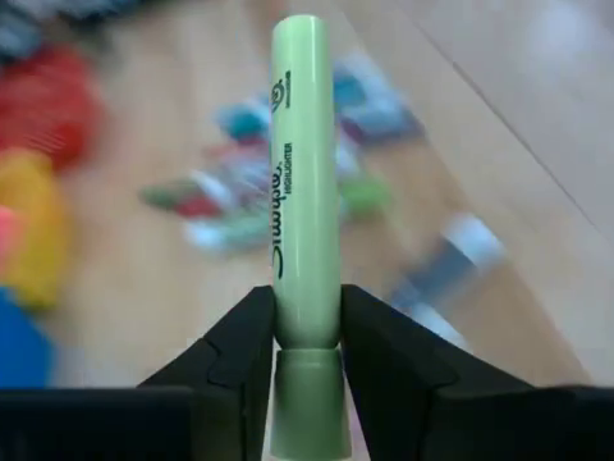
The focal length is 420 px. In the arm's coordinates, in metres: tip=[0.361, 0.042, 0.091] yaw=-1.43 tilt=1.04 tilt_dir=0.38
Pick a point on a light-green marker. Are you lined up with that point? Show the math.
Light-green marker: pixel (306, 192)
Where the gripper would land, going straight down: (309, 306)
Error right in the picture ≈ 0.007 m
Error up in the picture ≈ 0.021 m
Picture right, in the arm's axes = (cos(yaw), sin(yaw)) = (cos(-1.43), sin(-1.43)) = (0.140, -0.990)
Picture up, in the arm's axes = (-sin(yaw), cos(yaw)) = (0.990, 0.140)
Move = error right × picture right + error up × picture up = 0.007 × (0.140, -0.990) + 0.021 × (0.990, 0.140) = (0.022, -0.004) m
New position = tip + move = (0.361, 0.042) + (0.022, -0.004) = (0.383, 0.038) m
Length of the move = √(0.022² + (-0.004)²) = 0.022 m
Lined up (within 0.02 m)? 0.022 ≥ 0.02, so no
